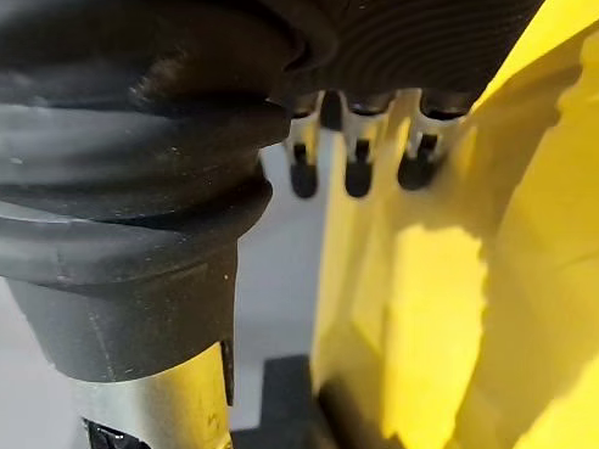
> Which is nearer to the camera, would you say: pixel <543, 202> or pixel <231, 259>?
Pixel <231, 259>
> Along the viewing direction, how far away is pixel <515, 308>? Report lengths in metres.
~0.084 m
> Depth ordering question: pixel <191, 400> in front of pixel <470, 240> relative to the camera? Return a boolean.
True
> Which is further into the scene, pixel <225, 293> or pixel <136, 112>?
Pixel <225, 293>
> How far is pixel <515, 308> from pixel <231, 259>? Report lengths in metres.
~0.066 m
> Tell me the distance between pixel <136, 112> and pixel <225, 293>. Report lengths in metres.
~0.039 m
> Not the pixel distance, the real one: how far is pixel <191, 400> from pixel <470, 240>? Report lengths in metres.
~0.080 m
